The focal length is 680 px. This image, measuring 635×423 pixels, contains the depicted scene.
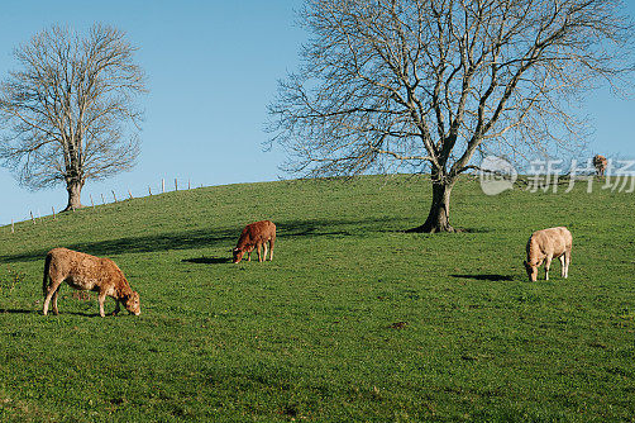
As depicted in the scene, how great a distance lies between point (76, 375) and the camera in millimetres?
14287

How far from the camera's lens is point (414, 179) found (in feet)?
227

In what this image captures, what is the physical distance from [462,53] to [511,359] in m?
25.9

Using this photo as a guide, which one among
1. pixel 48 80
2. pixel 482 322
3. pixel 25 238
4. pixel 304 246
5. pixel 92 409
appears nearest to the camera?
pixel 92 409

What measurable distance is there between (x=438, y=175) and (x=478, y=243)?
505 cm

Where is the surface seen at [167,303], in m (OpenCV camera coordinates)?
(-5.03, 3.07, 22.70)

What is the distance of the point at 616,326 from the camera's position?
21620mm

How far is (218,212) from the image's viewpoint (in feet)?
180

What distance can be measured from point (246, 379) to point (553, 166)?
103ft

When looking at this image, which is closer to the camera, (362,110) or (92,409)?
(92,409)

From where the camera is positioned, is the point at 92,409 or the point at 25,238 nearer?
the point at 92,409

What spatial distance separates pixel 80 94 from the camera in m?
65.1

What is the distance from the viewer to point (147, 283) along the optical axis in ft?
88.1

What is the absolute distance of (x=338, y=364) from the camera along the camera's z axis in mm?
16807

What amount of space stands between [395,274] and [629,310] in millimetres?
9026

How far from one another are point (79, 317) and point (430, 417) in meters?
10.2

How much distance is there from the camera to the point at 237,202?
197 feet

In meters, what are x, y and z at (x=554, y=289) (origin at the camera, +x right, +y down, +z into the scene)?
(8.73, 2.85, 26.46)

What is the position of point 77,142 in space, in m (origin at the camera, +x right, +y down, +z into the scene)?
(-23.36, -6.70, 64.59)

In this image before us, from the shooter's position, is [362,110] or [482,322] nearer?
[482,322]

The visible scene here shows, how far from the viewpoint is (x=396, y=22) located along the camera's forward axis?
40031 millimetres

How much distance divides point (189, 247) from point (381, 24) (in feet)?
55.9

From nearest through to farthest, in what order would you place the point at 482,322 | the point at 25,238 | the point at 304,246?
the point at 482,322
the point at 304,246
the point at 25,238
